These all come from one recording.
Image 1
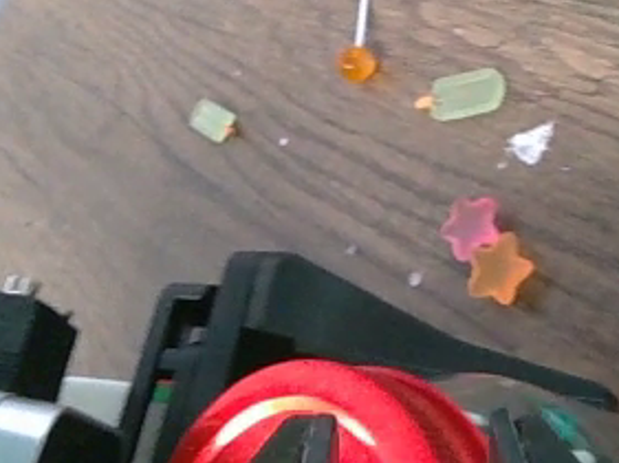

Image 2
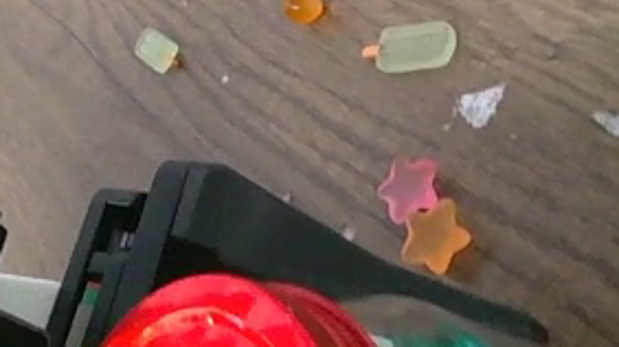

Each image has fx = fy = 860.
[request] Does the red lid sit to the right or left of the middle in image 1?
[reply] Right
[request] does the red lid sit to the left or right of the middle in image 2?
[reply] Left
